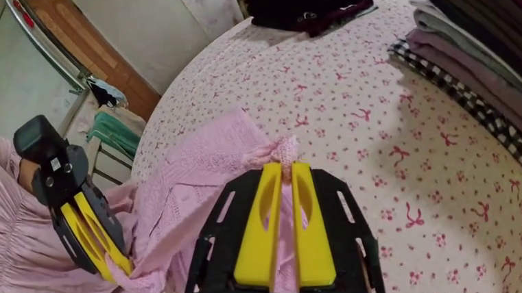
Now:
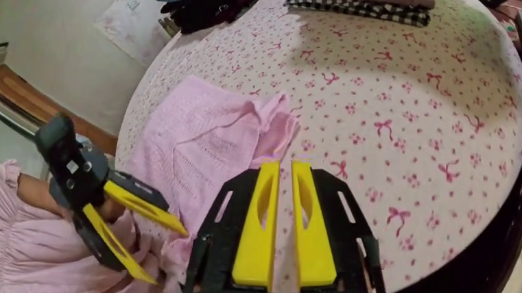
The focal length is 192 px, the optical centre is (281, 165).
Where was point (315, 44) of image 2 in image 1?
[414, 142]
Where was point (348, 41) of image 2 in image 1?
[454, 160]
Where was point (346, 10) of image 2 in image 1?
[463, 102]
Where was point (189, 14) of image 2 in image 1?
[266, 5]
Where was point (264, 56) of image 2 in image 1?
[343, 124]
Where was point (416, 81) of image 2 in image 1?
[492, 266]
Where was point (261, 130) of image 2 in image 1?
hidden
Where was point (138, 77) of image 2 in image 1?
[198, 42]
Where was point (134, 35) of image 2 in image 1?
out of view
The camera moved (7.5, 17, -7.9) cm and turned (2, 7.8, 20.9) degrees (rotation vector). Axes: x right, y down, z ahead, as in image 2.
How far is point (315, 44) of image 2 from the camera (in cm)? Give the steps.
Match in image 1: (414, 142)
Lens distortion: too large to triangulate
Estimated depth ~ 36.7 cm
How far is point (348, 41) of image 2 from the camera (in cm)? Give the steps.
Match in image 1: (454, 160)
Lens distortion: too large to triangulate
Estimated depth ~ 33.6 cm
